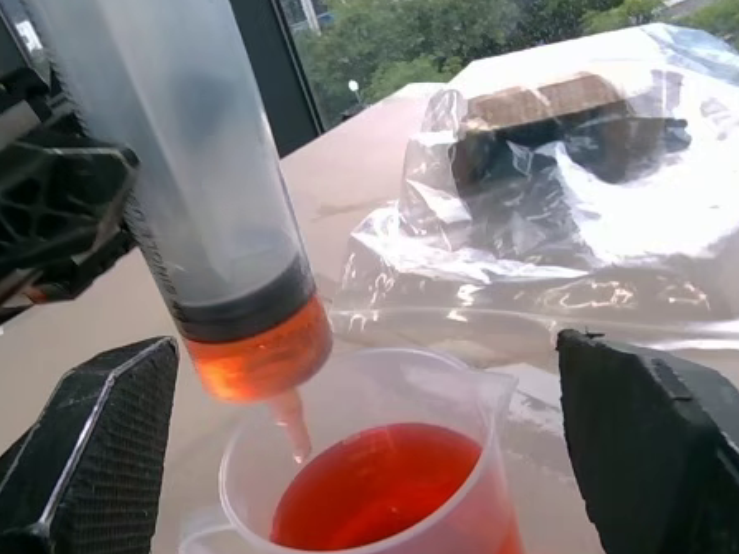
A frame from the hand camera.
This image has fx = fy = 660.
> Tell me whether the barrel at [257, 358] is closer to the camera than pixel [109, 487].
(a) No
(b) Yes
(a) No
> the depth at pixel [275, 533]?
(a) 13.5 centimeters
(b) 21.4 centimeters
(b) 21.4 centimeters
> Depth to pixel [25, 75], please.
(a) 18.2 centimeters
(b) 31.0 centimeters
(a) 18.2 centimeters
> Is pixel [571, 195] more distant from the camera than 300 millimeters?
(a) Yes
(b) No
(a) Yes
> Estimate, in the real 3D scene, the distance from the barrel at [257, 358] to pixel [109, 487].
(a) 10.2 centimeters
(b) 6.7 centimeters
(a) 10.2 centimeters
